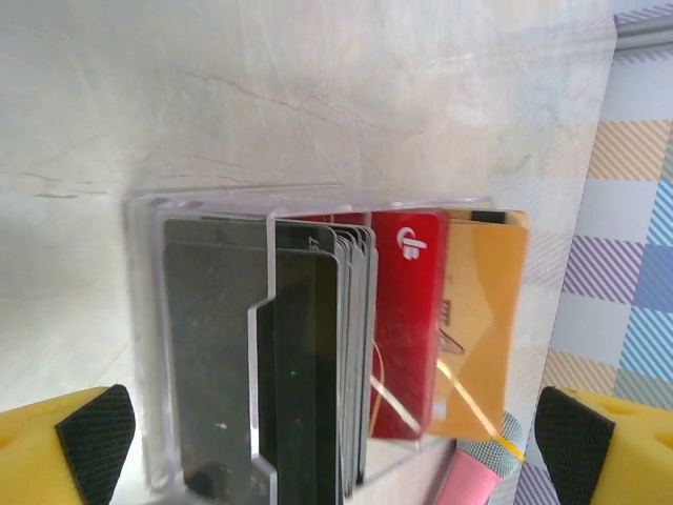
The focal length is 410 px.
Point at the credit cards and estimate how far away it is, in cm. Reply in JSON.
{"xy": [405, 326], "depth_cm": 14.9}
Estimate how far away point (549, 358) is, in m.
0.617
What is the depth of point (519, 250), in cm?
15.3
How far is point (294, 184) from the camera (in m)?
0.170
